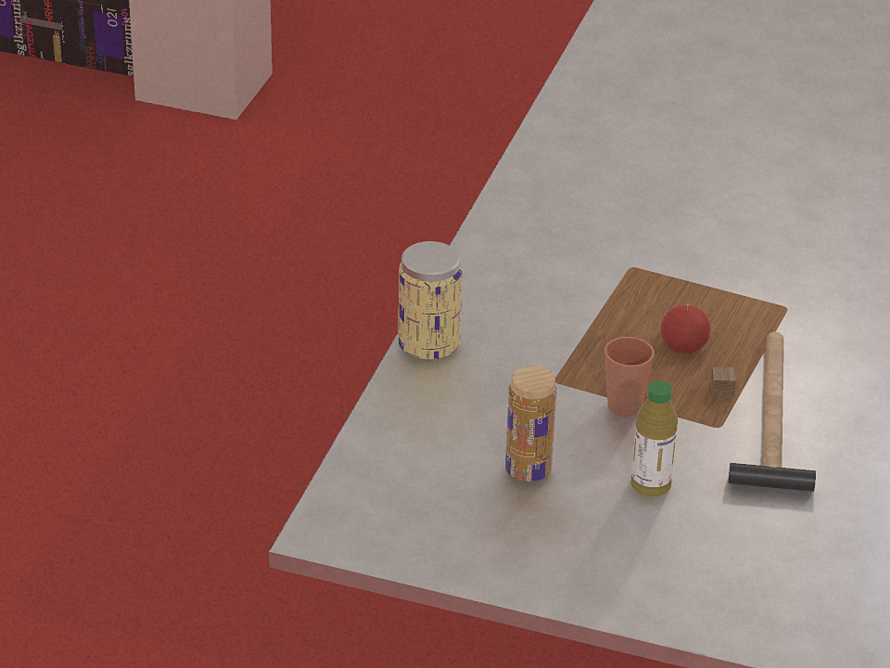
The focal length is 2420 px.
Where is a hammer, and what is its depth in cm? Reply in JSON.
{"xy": [772, 432], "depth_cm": 317.0}
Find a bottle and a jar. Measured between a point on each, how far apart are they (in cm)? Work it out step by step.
Bottle: at (654, 442), depth ~ 304.8 cm
Jar: at (530, 423), depth ~ 305.4 cm
Offset across the image ~ 15.8 cm
Depth offset = 305.4 - 304.8 = 0.6 cm
Distance = sqrt(offset across the image**2 + depth offset**2) = sqrt(15.8**2 + 0.6**2) = 15.8 cm
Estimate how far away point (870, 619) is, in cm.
292.3
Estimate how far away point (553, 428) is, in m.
3.085
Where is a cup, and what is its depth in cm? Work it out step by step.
Position in the image: (627, 374)
Opposite edges: (629, 337), (629, 415)
Size in pixels = 415 - 337 = 78 px
Actual size ~ 10.4 cm
Depth = focal length * actual size / size in pixels = 2420 * 10.4 / 78 = 322.7 cm
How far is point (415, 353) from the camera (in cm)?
331.5
